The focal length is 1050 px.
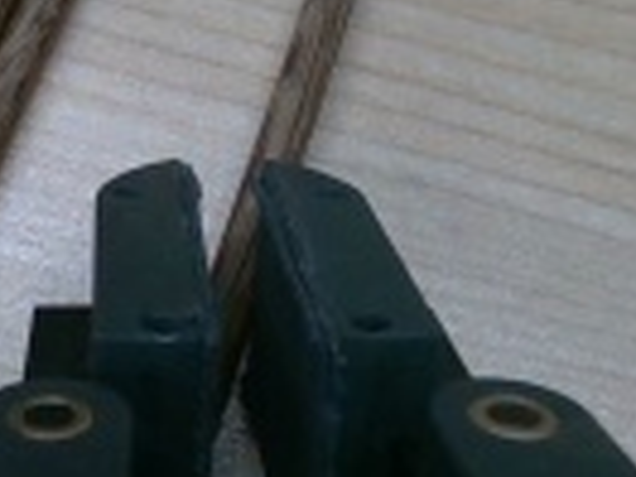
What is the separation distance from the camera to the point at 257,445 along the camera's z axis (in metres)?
0.092

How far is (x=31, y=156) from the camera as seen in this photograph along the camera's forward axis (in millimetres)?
118

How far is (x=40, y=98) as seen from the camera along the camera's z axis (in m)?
0.120

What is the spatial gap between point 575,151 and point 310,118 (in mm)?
31

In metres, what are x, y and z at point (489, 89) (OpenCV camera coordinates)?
(0.020, -0.018, 0.129)

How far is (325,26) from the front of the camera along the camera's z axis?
0.417ft

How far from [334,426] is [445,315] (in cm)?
4.7

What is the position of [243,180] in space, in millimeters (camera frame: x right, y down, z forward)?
(-9, -7, 121)

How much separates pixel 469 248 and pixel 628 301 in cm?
1.8

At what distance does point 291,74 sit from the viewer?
0.125 meters

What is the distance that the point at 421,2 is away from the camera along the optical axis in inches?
5.18

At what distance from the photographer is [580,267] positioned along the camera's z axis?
0.124m

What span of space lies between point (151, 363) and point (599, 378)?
63mm

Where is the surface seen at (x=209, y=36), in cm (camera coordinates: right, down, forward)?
(-1.3, -2.5, 12.6)

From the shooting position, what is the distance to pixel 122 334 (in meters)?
0.072

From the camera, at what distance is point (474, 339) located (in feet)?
0.392
